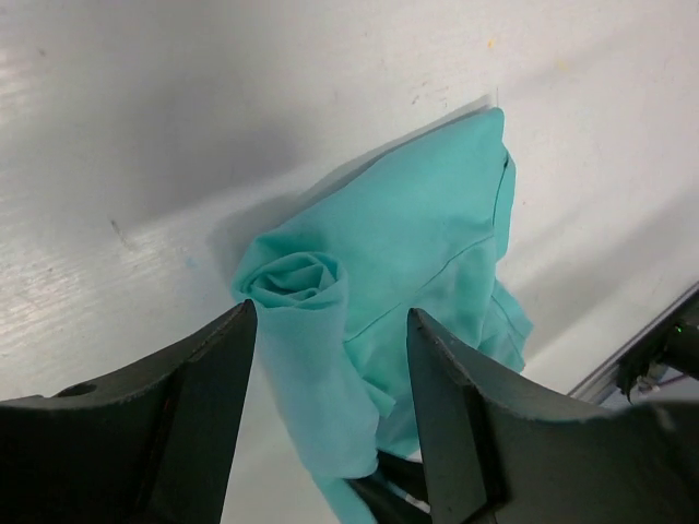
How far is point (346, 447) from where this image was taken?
0.248 metres

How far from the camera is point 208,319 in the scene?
0.713 feet

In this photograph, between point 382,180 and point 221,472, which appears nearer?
point 221,472

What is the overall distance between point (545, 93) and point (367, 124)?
14.4cm

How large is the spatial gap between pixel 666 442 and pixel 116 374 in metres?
0.089

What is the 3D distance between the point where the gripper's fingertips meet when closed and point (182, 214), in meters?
0.089

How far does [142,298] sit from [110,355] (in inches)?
1.23

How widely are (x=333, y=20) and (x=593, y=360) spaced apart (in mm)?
481

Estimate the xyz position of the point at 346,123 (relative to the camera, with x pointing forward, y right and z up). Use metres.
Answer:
(0.217, -0.001, 0.072)

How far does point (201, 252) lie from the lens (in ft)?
0.664

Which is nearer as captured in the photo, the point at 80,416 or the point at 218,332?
the point at 80,416

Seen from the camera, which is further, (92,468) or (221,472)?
(221,472)

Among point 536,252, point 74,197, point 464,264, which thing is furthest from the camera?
point 536,252

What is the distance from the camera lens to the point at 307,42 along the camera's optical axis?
190mm

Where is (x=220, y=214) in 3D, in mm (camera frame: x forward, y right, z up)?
(200, -60, 24)

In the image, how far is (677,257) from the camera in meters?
0.516

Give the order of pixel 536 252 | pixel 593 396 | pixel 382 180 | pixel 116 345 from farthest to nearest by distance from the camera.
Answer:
pixel 593 396, pixel 536 252, pixel 382 180, pixel 116 345

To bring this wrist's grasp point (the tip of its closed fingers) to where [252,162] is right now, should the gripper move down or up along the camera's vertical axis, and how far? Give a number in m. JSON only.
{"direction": "up", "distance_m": 0.065}

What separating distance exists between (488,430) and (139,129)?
0.550ft

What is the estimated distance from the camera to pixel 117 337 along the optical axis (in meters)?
0.196

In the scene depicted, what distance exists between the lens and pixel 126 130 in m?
0.167

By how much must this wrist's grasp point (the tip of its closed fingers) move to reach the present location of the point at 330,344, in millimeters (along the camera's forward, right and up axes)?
(61, -3, -21)

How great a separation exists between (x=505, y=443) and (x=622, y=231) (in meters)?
0.440

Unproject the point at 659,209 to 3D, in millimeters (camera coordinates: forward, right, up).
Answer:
(441, 325, 58)

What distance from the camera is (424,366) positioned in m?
0.118

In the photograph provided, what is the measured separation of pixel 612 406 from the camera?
566 mm

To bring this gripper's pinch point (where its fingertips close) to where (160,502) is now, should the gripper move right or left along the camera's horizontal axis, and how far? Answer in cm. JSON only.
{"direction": "left", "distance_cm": 2.9}
